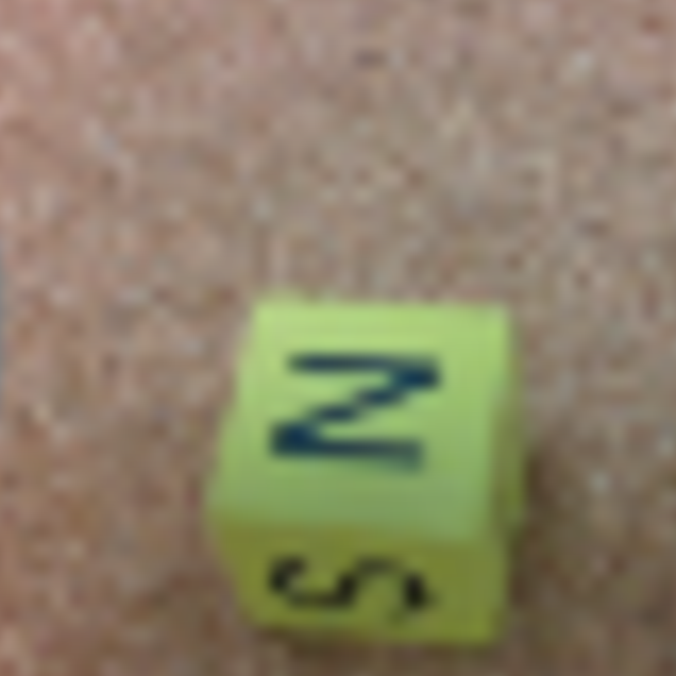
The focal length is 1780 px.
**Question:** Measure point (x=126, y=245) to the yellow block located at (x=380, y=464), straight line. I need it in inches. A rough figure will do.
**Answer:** 3 in

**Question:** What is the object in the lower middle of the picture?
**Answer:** A yellow-green letter block

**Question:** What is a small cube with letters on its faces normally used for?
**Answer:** Spelling words or playing letter games

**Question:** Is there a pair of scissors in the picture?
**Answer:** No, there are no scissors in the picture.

